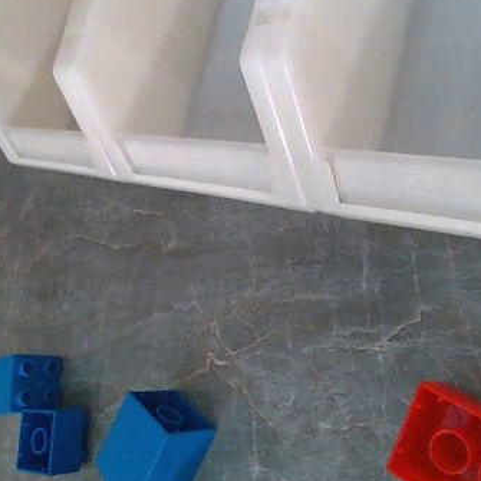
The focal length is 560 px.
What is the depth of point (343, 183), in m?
0.200
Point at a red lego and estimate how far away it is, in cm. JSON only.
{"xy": [458, 453], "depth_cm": 17.5}
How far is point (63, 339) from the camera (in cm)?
34.2
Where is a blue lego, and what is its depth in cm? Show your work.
Position in the image: (158, 441)
Edge pixels: (110, 432), (196, 472)
Apparent span = √((196 - 110)² + (472 - 432)²) = 95 px
Actual span ≈ 4.3 cm
Distance from the camera = focal length · actual span / apparent span = 560 · 4.3 / 95 = 25.3 cm
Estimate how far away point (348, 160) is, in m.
0.194
